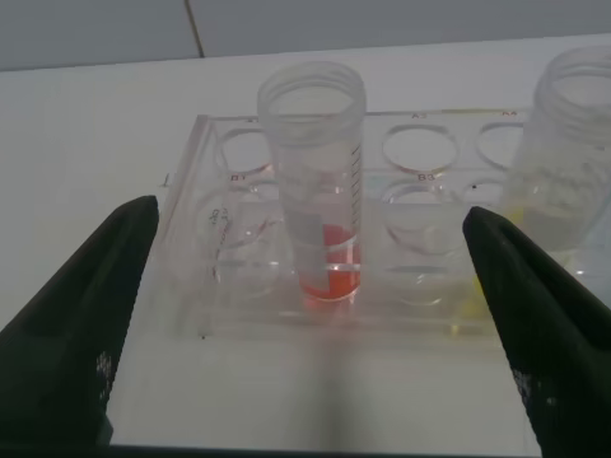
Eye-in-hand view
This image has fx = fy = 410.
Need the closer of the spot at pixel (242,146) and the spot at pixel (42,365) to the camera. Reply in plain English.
The spot at pixel (42,365) is closer.
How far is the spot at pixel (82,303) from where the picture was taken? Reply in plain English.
Maybe 8.1 centimetres.
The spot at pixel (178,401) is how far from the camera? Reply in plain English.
Its depth is about 18.7 centimetres.
